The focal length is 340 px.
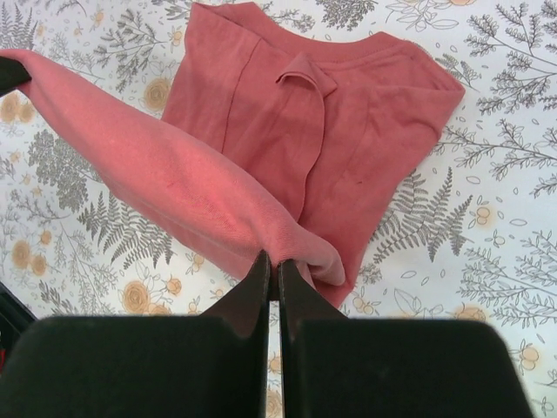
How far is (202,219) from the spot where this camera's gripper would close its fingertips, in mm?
42

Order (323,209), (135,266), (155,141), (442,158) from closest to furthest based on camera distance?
(155,141), (442,158), (323,209), (135,266)

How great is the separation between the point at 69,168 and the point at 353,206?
1.229 feet

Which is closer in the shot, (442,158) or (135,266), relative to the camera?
(442,158)

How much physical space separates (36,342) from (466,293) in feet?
0.97

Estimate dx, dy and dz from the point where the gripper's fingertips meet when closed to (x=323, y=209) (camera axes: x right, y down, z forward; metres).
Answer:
(0.042, -0.022, 0.165)

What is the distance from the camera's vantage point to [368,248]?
298 millimetres

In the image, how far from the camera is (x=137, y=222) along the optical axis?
397 millimetres

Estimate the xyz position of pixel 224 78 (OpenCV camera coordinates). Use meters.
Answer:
(-0.057, -0.143, 0.363)

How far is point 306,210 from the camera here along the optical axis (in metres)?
0.32

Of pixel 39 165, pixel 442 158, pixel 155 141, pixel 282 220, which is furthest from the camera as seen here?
pixel 39 165

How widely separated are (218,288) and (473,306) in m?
0.23

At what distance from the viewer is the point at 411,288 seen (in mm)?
284

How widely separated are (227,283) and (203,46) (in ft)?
0.84

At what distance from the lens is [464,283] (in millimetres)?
269

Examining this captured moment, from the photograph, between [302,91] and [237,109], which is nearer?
[302,91]

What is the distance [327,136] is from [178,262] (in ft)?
0.68

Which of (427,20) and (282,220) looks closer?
(282,220)

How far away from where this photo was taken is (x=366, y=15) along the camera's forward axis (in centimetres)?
31.1

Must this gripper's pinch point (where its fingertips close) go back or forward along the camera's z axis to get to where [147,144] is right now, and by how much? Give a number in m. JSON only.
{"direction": "forward", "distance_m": 0.032}

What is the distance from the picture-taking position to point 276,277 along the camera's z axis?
0.359ft

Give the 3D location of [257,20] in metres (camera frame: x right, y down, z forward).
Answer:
(-0.023, -0.200, 0.353)

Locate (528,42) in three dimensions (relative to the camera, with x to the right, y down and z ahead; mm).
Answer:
(194, -132, 262)

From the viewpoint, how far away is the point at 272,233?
0.450 ft

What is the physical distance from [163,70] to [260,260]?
1.151 feet

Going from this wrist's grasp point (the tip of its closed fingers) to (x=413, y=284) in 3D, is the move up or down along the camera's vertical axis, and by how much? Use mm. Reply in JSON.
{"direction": "down", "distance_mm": 40}

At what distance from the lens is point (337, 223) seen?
308 mm
